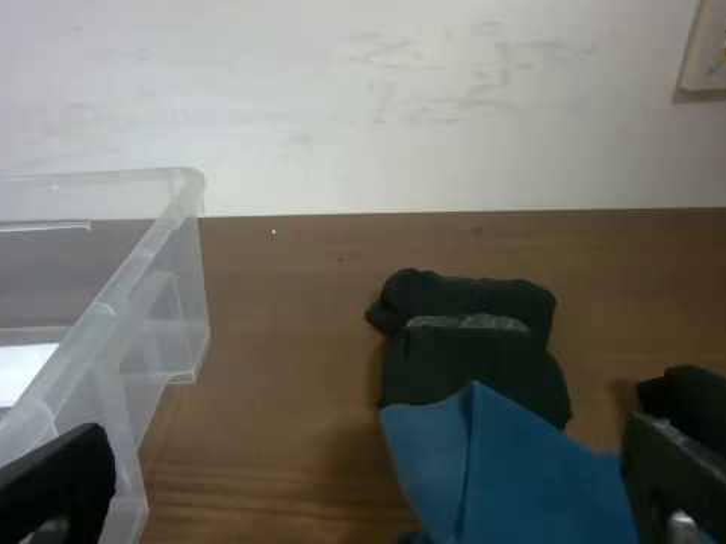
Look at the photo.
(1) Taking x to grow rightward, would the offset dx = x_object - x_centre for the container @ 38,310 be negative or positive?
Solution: negative
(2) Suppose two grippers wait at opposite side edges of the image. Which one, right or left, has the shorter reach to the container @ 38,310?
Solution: left
